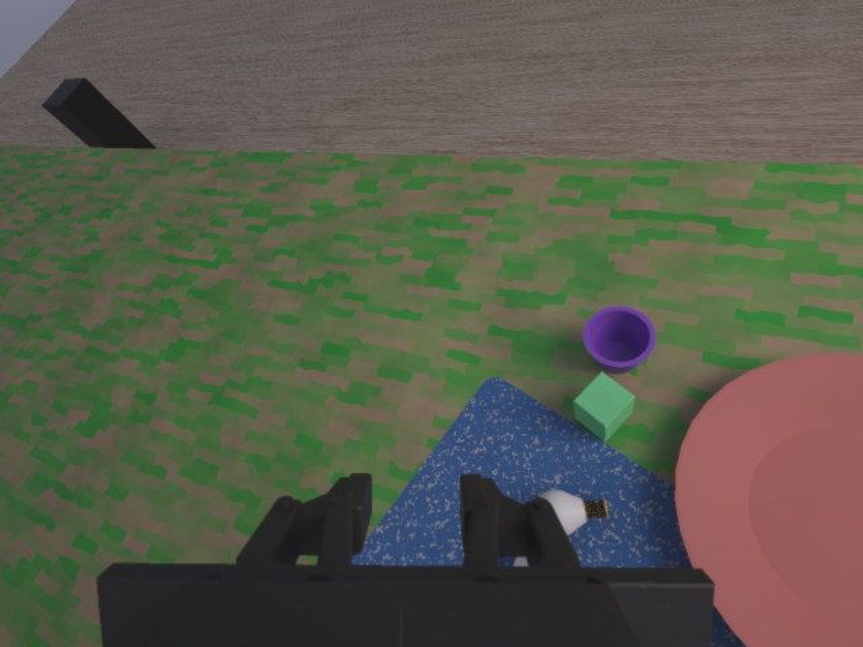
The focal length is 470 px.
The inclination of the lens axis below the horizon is 57 deg.
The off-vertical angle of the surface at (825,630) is 68 deg.
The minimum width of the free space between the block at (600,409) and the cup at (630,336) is 0.7 cm.
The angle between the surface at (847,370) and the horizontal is 27 deg.
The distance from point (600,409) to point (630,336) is 7.4 cm.
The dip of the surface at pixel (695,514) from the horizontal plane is 27 deg.
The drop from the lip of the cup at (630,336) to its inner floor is 3.3 cm.
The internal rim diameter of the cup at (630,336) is 4.0 cm.
